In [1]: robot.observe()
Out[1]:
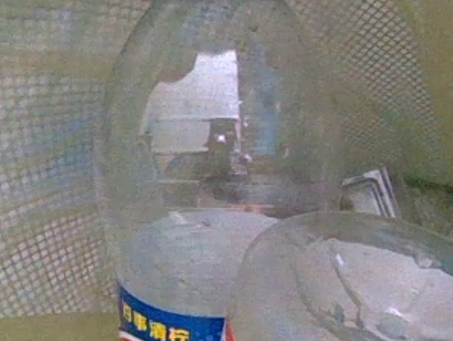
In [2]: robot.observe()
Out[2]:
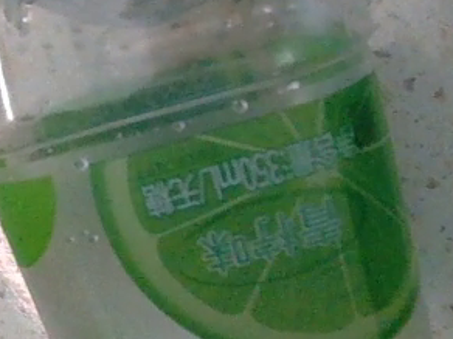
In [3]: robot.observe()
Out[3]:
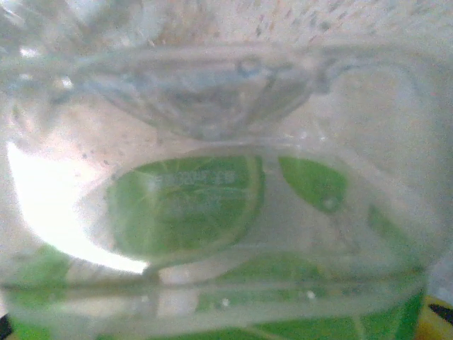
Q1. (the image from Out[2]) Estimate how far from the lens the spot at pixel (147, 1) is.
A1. 0.071 metres

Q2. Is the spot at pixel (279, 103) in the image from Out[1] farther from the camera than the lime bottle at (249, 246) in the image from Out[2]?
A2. Yes

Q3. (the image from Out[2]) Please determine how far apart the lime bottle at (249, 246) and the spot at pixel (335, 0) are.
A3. 0.066 metres

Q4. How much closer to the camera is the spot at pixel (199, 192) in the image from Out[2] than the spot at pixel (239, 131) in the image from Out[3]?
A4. 0.041 metres

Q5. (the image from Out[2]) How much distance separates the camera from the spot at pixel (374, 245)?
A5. 0.081 metres

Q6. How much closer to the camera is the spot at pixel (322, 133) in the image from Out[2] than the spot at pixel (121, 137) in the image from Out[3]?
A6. 0.042 metres

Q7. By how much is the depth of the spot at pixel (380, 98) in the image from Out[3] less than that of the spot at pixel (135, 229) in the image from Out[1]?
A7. 0.037 metres

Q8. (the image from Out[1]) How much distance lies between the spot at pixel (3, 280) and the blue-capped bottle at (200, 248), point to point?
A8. 0.067 metres

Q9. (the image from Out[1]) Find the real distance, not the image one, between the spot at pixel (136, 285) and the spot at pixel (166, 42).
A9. 0.059 metres

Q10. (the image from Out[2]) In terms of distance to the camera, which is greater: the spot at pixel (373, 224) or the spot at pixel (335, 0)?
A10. The spot at pixel (335, 0)

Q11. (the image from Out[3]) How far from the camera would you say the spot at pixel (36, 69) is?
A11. 0.109 metres

